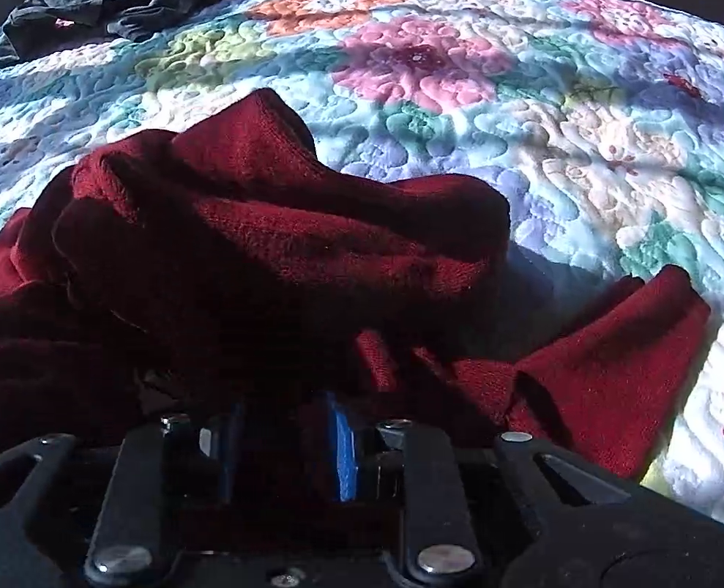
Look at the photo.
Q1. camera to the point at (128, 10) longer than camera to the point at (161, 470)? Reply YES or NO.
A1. YES

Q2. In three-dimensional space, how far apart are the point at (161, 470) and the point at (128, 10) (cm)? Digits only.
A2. 64.4

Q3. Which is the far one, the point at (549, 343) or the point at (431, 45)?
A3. point at (431, 45)

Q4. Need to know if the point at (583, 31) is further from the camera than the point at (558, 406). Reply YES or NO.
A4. YES

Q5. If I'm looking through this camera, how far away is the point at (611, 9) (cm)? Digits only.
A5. 52.0

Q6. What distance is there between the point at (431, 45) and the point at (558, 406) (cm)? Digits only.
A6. 34.9

